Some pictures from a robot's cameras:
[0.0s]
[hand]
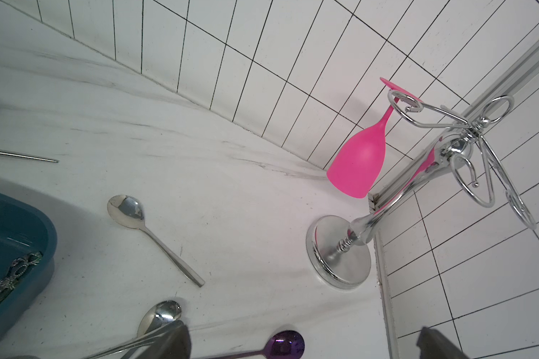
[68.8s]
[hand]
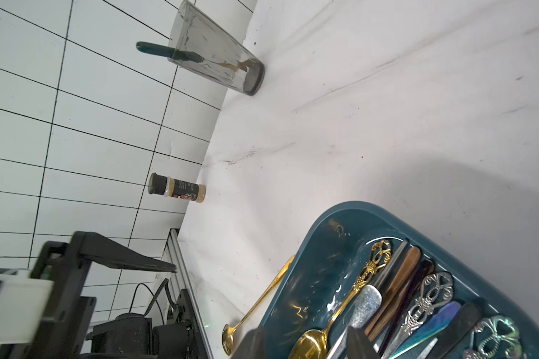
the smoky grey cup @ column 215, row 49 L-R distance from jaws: Left by 138 mm
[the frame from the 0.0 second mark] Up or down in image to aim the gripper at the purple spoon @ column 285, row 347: Down
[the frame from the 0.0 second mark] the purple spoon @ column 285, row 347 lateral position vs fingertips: Left by 26 mm
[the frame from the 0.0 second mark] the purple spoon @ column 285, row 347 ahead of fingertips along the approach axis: 148 mm
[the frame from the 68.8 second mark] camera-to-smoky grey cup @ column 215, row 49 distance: 369 mm
